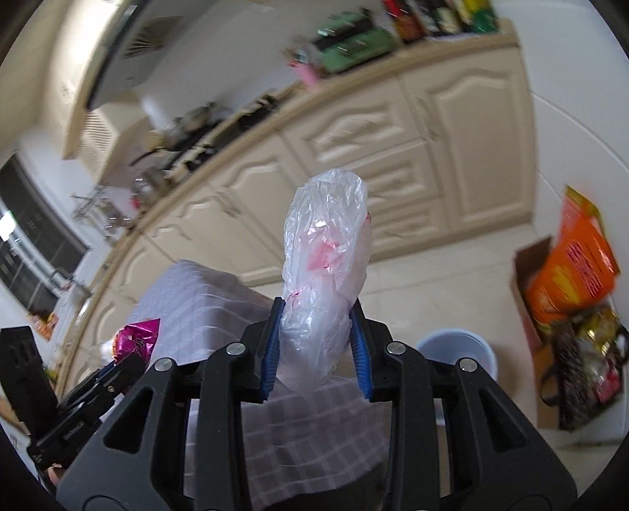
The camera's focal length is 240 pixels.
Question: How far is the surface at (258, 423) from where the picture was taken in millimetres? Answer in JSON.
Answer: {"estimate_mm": 218}

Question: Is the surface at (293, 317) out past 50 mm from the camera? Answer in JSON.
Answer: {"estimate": true}

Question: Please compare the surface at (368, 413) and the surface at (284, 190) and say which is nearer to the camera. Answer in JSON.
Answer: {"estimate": "surface at (368, 413)"}

